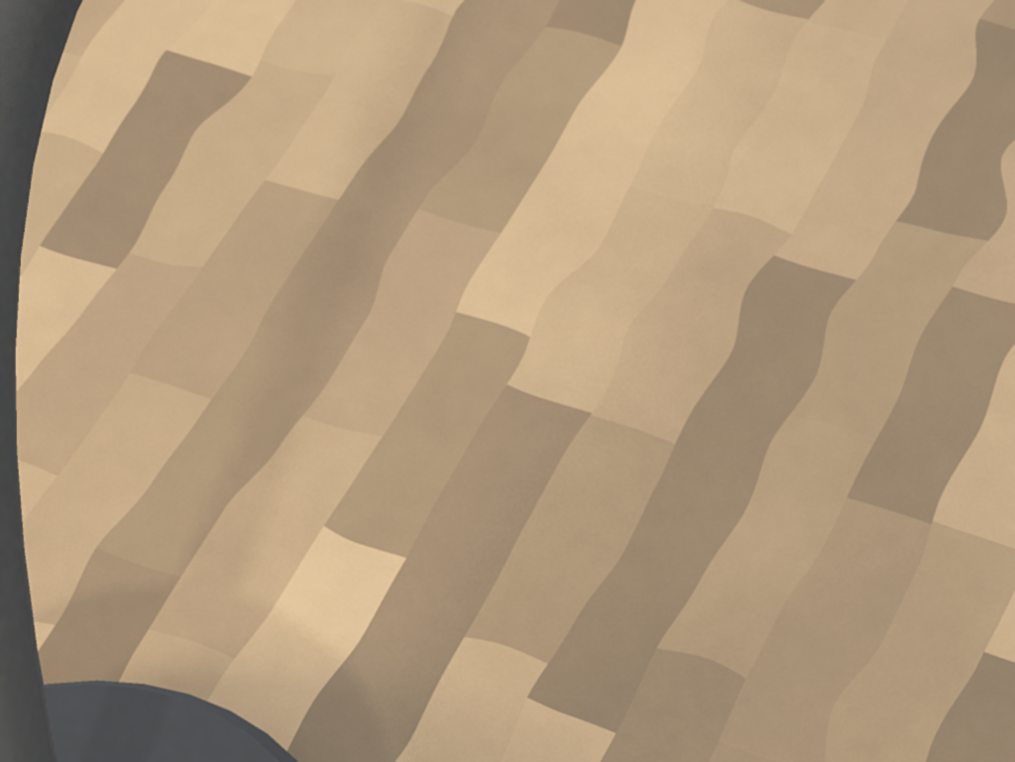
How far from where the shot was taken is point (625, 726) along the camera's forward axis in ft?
2.720

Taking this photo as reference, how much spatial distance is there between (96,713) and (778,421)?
192 mm

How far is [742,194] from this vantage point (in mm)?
943

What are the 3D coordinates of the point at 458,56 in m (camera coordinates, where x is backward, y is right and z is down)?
(-0.987, -0.014, -0.092)

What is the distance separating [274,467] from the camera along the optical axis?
89.0cm

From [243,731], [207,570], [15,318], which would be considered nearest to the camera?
[15,318]

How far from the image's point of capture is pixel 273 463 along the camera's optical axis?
0.891m

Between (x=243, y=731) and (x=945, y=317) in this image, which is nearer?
(x=243, y=731)

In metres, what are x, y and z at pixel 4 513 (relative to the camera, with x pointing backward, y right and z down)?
(-0.669, -0.097, 0.025)

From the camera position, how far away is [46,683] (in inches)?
33.42

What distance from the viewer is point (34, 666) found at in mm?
712

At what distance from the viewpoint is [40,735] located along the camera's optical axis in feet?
2.389

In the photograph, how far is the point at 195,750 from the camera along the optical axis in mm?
810

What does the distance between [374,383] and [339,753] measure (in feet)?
0.385

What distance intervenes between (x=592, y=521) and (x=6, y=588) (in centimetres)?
22.1

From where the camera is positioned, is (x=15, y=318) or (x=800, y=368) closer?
(x=15, y=318)

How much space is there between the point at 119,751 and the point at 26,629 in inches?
4.58

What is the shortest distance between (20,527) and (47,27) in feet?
0.482

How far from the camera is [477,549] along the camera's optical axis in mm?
868

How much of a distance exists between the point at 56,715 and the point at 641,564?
0.149m

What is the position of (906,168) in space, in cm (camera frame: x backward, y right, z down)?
(-94.6, 10.8, -5.8)

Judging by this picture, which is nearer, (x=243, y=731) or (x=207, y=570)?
(x=243, y=731)

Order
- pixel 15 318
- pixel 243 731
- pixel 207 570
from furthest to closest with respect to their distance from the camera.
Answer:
pixel 207 570, pixel 243 731, pixel 15 318
